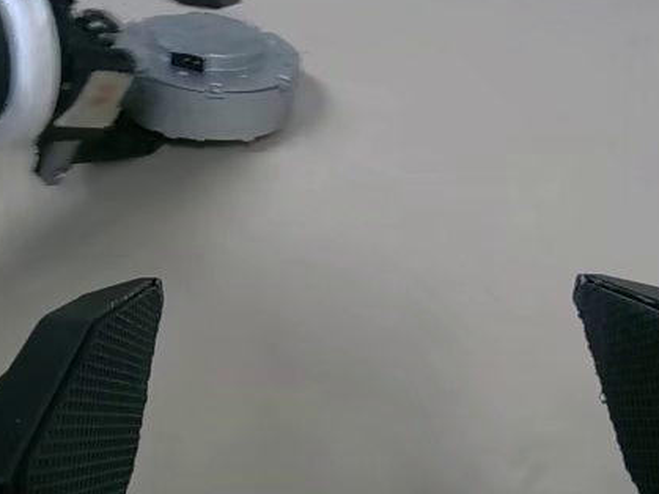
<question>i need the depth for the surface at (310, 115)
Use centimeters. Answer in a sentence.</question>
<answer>Along the camera's viewing axis, the surface at (310, 115) is 32.2 centimeters out.</answer>
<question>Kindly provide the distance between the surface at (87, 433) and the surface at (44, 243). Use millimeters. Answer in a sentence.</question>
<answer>A straight line from the surface at (87, 433) to the surface at (44, 243) would be 205 millimeters long.</answer>
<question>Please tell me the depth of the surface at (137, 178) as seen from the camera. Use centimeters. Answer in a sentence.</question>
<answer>The camera is separated from the surface at (137, 178) by 28.0 centimeters.</answer>
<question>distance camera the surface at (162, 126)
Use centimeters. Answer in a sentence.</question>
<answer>Relative to the camera, the surface at (162, 126) sits at a depth of 28.1 centimeters.</answer>
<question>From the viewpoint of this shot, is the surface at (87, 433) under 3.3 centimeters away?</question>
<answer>no</answer>
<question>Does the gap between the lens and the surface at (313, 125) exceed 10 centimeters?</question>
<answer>yes</answer>
